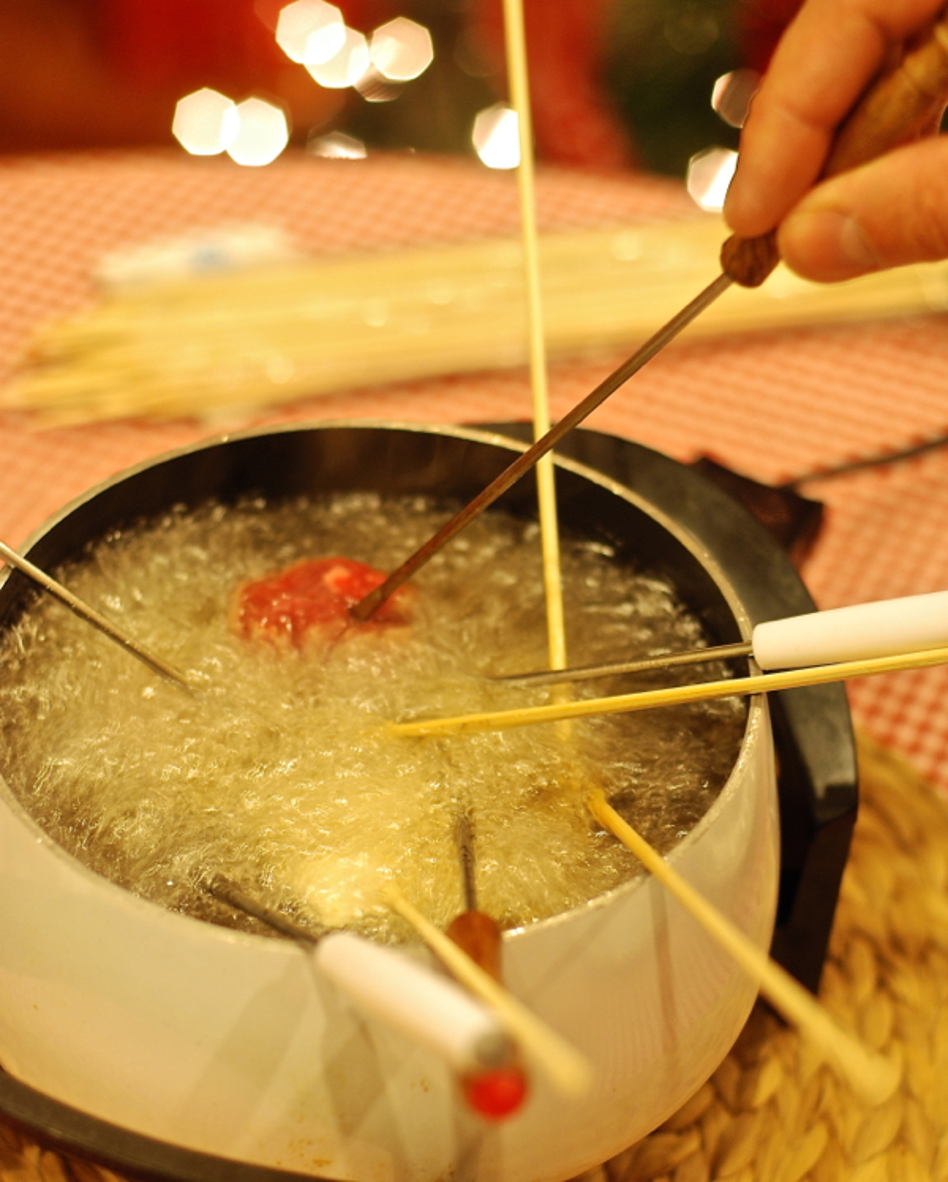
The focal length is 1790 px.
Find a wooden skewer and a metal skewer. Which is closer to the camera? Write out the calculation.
Wooden skewer: pixel (760, 969), depth ≈ 33.4 cm
Metal skewer: pixel (536, 449), depth ≈ 44.1 cm
Comparison: 33.4 < 44.1
Closer to the camera: wooden skewer
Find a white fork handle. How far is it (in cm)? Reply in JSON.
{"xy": [414, 1001], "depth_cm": 31.2}
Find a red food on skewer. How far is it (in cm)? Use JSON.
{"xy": [315, 602], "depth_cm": 48.6}
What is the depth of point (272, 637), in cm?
47.8
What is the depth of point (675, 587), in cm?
50.2
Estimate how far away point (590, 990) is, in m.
0.38
